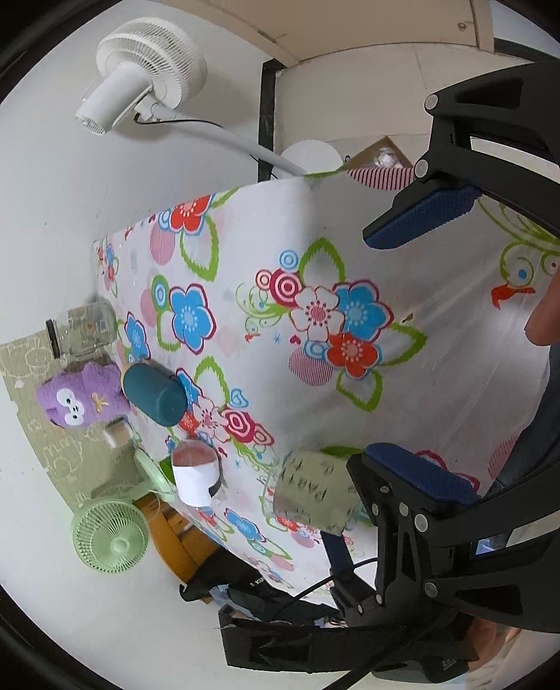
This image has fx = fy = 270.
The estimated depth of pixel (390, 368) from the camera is 17 cm.
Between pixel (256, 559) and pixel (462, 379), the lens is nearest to pixel (462, 379).
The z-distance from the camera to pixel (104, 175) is 41 cm.
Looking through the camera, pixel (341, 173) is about 15 cm away.
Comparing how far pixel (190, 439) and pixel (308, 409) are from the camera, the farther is pixel (190, 439).
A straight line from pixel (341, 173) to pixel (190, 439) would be 39 cm long.
